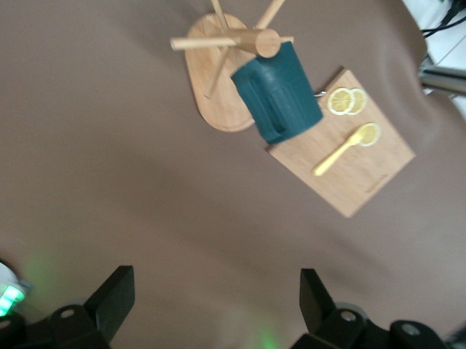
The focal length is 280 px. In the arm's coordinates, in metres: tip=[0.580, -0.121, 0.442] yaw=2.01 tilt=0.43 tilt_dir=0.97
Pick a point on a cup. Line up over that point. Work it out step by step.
Cup: at (280, 90)
Going straight down, the gripper lands at: (177, 113)
Offset right in the image ~ 0.102 m
Offset up in the image ~ 0.079 m
Image right, in the arm's axes = (cos(yaw), sin(yaw)) = (cos(2.01), sin(2.01)) = (-0.425, 0.905)
Image up, in the arm's axes = (-sin(yaw), cos(yaw)) = (-0.905, -0.425)
Move = offset right * image right + offset up * image up = 0.102 * (-0.425, 0.905) + 0.079 * (-0.905, -0.425) = (-0.115, 0.059) m
Goal = tip + move = (0.580, -0.121) + (-0.115, 0.059) = (0.465, -0.062) m
Distance to move = sqrt((-0.115)**2 + 0.059**2) = 0.129 m
Already lined up (within 0.02 m)? 0.129 >= 0.02, so no
